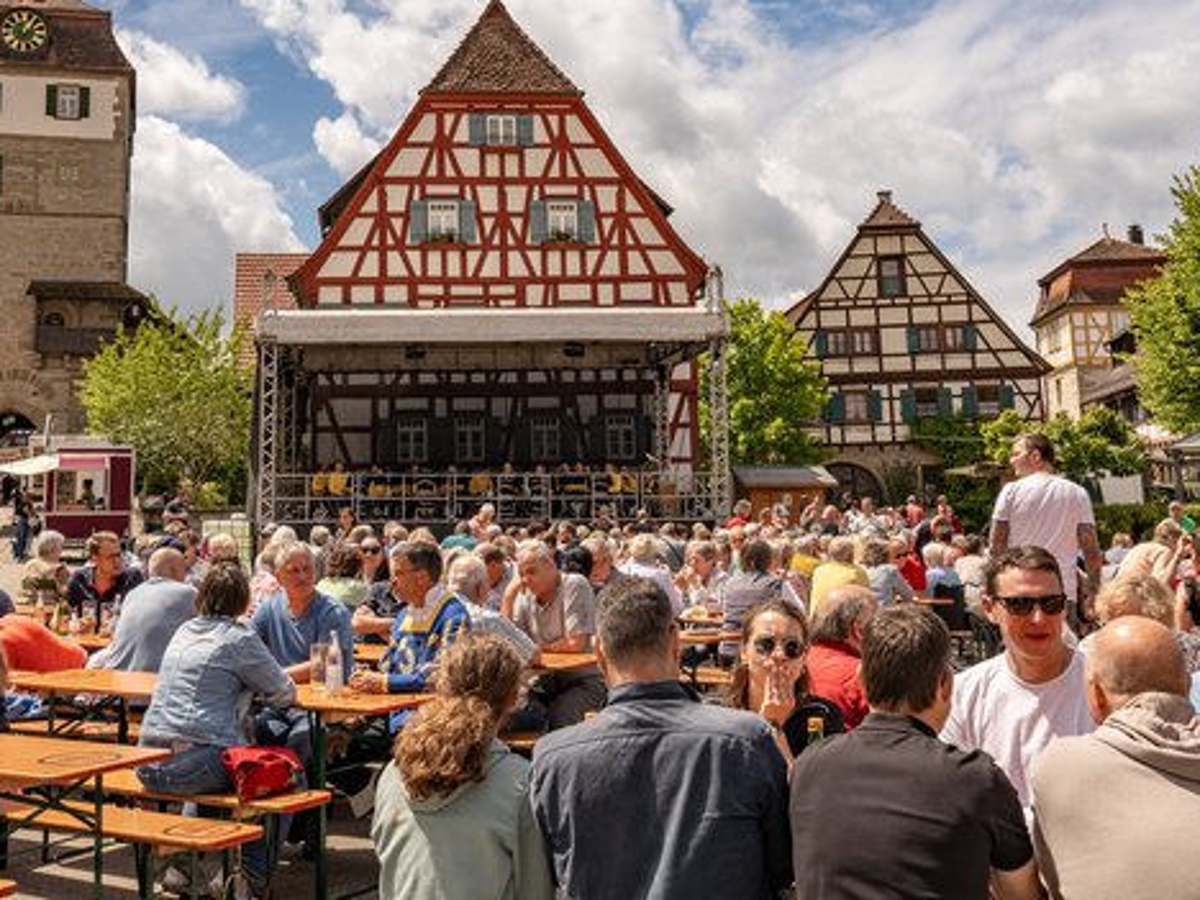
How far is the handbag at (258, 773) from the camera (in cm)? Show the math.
Edge pixels: (226, 772), (303, 772)
Physical span ≈ 31.3 cm
Apparent span = 303 - 226 = 77 px
Focal length ≈ 1400 px
Distance = focal length * physical span / apparent span = 1400 * 31.3 / 77 = 569.1 cm
